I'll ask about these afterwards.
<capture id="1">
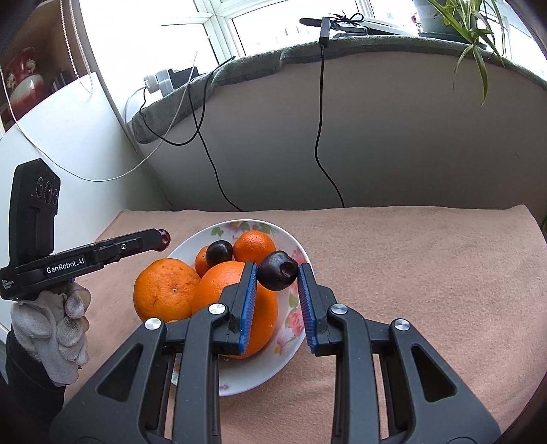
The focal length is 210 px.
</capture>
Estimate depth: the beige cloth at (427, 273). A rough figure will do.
15 cm
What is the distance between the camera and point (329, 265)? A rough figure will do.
19 cm
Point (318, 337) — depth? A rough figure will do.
7 cm
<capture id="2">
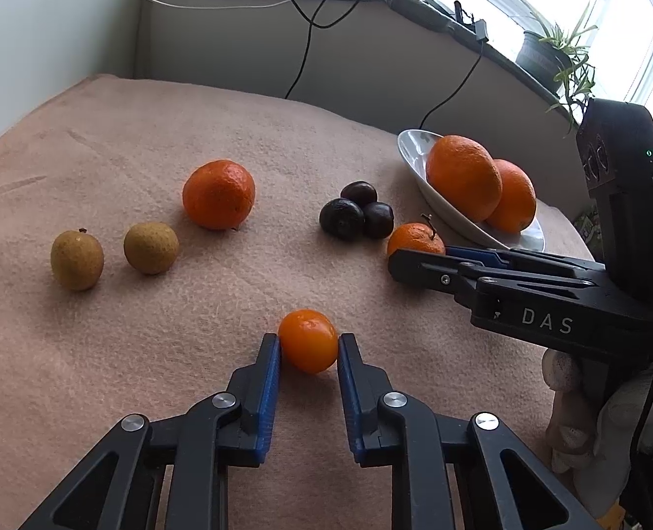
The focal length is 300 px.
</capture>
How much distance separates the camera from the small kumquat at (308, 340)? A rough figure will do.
11 cm
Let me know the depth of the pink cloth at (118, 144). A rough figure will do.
18 cm
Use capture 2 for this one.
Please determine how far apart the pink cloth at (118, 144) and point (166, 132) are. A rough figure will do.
4 cm
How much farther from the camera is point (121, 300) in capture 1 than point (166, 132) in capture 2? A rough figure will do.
3 cm
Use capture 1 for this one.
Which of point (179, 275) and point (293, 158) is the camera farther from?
Point (293, 158)
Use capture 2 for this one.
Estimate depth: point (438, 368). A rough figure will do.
15 cm
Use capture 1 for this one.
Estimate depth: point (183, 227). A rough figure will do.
31 cm
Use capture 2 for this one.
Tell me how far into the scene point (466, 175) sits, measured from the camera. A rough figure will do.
20 cm
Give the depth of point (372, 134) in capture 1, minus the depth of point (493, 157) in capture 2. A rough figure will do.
-26 cm
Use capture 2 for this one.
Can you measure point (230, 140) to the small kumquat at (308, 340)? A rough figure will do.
18 cm
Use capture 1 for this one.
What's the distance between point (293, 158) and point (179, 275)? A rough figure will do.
28 cm
